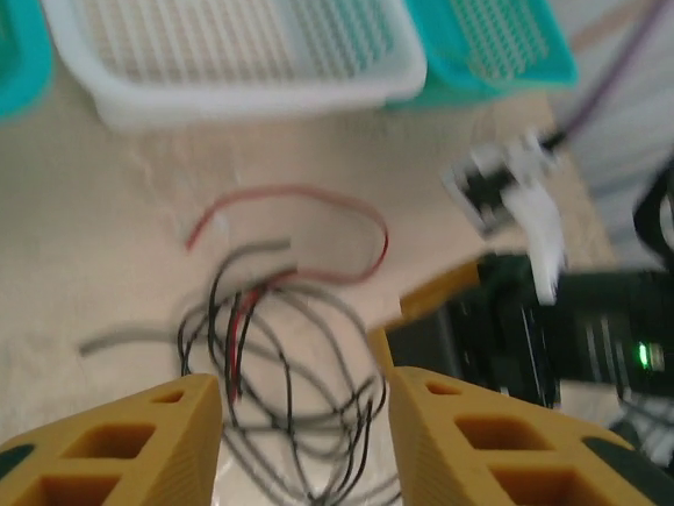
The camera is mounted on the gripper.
To tow the white basket at (179, 35) toward the nearer side edge of the picture, do you pull it left?
yes
To put the white basket at (179, 35) at the image centre by sliding the object itself, should it move left or right?
right
